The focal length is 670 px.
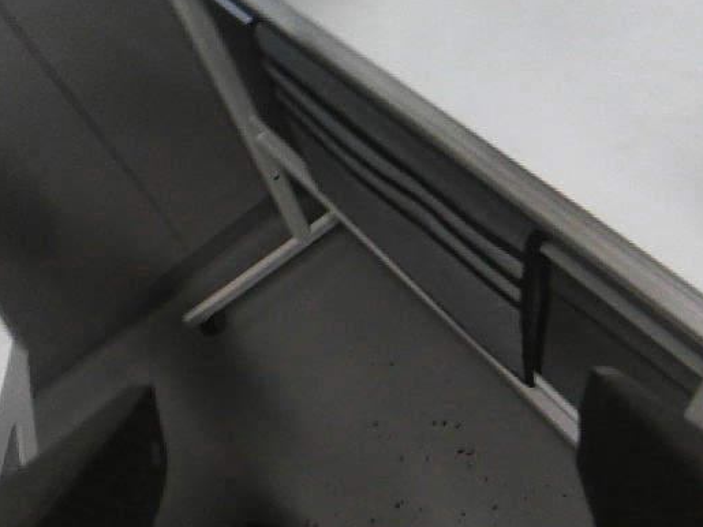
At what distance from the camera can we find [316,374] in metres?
1.281

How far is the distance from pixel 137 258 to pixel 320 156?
0.601m

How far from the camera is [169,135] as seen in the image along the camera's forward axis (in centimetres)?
109.8

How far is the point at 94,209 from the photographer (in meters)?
1.119

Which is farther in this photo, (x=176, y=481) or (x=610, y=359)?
(x=176, y=481)

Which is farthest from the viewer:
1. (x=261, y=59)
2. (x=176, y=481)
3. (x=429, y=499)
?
(x=176, y=481)

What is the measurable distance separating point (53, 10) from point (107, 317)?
63.1 cm

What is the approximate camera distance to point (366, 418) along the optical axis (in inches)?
47.82

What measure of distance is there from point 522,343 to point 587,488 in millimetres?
535

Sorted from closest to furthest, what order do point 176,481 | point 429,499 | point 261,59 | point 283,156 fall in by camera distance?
point 261,59 < point 283,156 < point 429,499 < point 176,481

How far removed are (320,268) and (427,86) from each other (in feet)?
3.247

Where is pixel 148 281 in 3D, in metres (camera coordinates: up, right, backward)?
(-0.035, -0.394, -1.315)

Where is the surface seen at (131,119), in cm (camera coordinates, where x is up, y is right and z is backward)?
(22.1, -33.6, -103.2)

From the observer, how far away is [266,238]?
1382mm

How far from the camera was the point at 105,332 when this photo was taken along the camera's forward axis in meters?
1.340

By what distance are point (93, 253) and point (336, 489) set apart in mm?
585

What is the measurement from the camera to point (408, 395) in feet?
3.999

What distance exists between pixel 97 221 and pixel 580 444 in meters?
1.127

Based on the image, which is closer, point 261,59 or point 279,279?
point 261,59

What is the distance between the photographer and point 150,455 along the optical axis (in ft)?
0.364

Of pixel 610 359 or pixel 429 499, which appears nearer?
pixel 610 359

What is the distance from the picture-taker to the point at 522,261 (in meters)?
0.520

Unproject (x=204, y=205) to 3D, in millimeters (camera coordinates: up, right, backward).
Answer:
(109, -276, -1261)
